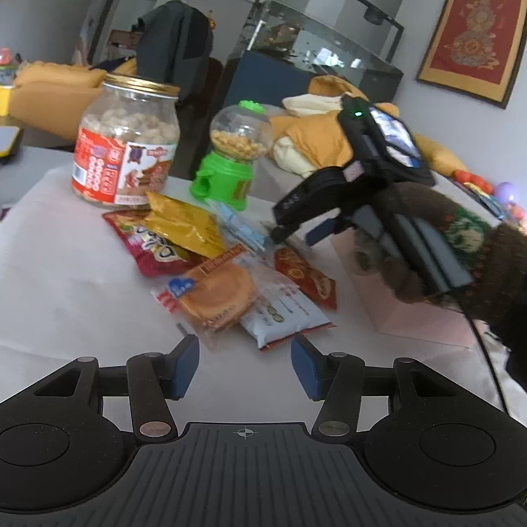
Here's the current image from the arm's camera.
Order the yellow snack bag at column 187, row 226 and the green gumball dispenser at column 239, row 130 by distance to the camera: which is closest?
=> the yellow snack bag
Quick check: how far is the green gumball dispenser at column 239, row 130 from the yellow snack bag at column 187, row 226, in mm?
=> 179 millimeters
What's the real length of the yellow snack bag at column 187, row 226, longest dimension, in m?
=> 0.069 meters
